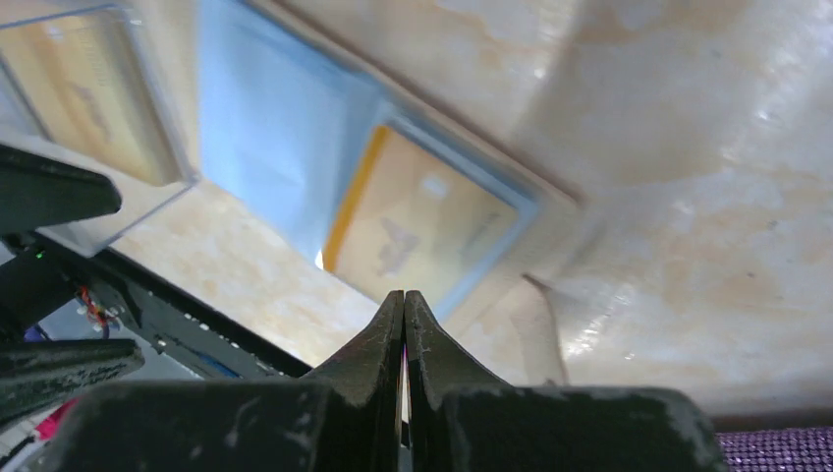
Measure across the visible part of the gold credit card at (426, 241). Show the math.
Actual size ≈ 5.7 cm
Edge pixels: (348, 192), (472, 270)
Size in the image = √((472 - 348)² + (270 - 192)²) = 146 px
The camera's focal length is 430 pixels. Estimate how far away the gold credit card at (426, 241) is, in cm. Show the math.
Depth = focal length × actual size / size in the image = 430 × 5.7 / 146 = 16.8 cm
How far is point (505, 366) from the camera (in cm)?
20.2
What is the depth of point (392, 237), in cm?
17.2
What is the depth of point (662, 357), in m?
0.155
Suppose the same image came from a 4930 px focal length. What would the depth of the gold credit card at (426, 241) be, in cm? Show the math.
Depth = focal length × actual size / size in the image = 4930 × 5.7 / 146 = 192.5 cm
